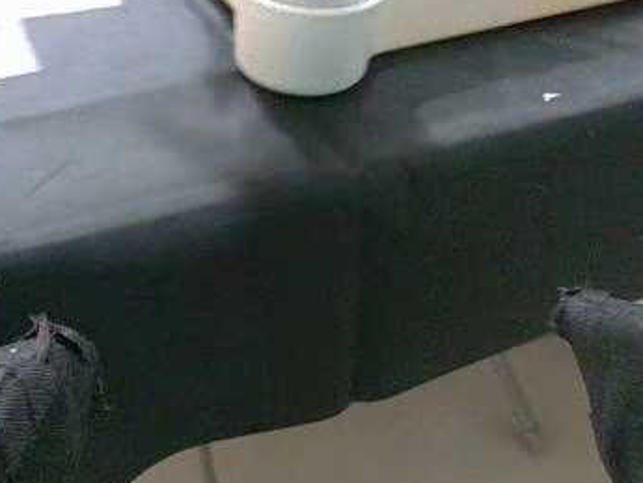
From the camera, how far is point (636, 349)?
8.9 cm

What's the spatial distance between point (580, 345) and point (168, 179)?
17.1 cm

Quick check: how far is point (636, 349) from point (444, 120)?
20.3 cm

